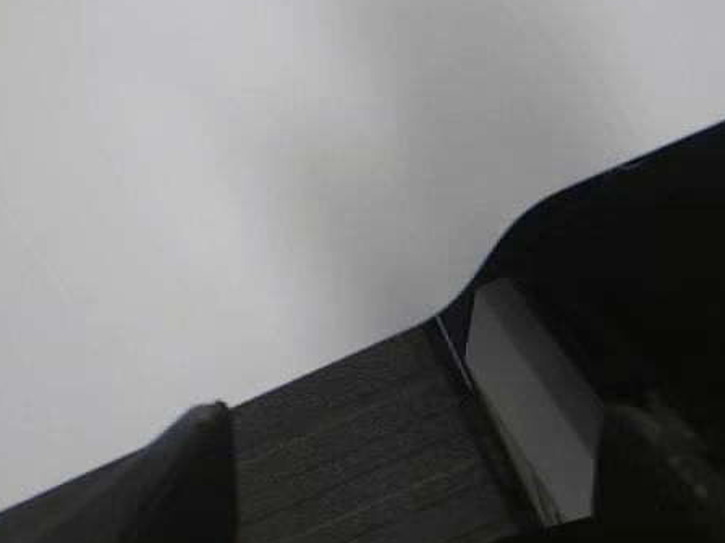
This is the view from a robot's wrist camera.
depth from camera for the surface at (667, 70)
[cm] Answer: 25.4 centimetres
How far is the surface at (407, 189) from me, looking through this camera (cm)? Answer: 26.6 centimetres
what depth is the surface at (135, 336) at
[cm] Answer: 28.2 centimetres
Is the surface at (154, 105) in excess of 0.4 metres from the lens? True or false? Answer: false
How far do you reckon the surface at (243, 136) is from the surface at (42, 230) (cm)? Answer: 7.5 centimetres
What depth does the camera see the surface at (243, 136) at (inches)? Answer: 10.3 inches
